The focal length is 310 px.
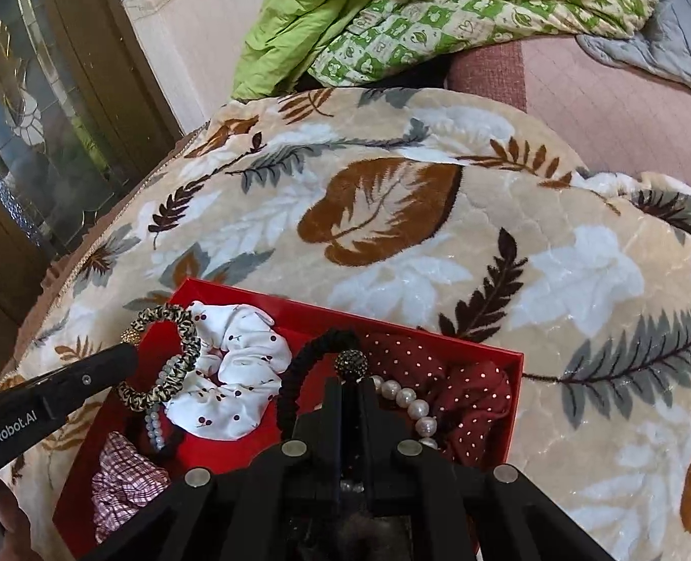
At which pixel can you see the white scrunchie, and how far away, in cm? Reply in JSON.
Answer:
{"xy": [233, 386], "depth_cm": 16.1}

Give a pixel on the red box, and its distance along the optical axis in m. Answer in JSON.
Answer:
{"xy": [514, 401], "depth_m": 0.117}

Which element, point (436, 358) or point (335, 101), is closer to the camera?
point (436, 358)

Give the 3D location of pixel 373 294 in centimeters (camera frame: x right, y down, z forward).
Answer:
(2.0, 1.0, 21.8)

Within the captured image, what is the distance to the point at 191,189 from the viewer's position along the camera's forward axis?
38.2cm

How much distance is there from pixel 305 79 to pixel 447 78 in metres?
0.239

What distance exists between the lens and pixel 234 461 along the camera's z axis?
151 mm

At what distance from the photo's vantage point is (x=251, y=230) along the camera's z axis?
0.301 m

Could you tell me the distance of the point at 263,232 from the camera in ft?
0.965

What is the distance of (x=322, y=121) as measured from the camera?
0.393 m

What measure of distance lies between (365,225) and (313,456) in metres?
0.216

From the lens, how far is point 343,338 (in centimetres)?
13.7

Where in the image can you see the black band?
[299, 376]

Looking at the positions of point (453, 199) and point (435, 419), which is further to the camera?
point (453, 199)

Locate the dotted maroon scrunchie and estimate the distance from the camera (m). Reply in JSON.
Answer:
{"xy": [451, 386], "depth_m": 0.128}

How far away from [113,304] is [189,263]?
0.372 feet

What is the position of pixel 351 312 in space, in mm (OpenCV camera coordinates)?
(4, 22, 211)

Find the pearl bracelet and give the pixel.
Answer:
(411, 401)

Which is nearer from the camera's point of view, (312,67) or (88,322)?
(88,322)

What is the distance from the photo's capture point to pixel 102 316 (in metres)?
0.277

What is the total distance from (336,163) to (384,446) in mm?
252

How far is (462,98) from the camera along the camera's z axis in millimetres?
289
